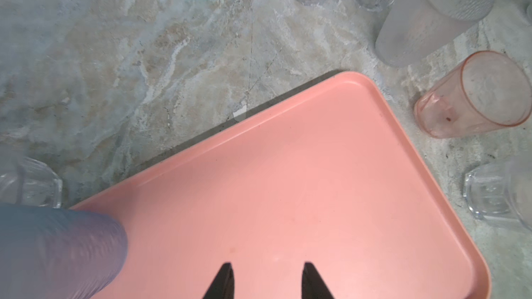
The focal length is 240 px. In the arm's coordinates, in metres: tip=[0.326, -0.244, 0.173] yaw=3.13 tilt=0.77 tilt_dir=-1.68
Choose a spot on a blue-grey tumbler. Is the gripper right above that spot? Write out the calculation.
Blue-grey tumbler: at (43, 260)
Going straight down, the gripper lands at: (255, 234)
Gap right in the picture ≈ -0.114 m
Gap up in the picture ≈ -0.001 m
Picture right, in the arm's axes = (cos(yaw), sin(yaw)) = (cos(3.13), sin(3.13)) = (-1.000, 0.012)
Picture up, in the arm's axes = (-sin(yaw), cos(yaw)) = (-0.012, -1.000)
Move = gap right · picture right + gap up · picture up = -0.114 · (-1.000, 0.012) + (-0.001) · (-0.012, -1.000) = (0.114, 0.000) m
Goal = tip + move = (0.326, -0.244) + (0.114, 0.000) = (0.440, -0.244) m
Length of the move = √(0.114² + 0.000²) = 0.114 m
Lined up (within 0.02 m)? 0.114 ≥ 0.02, so no
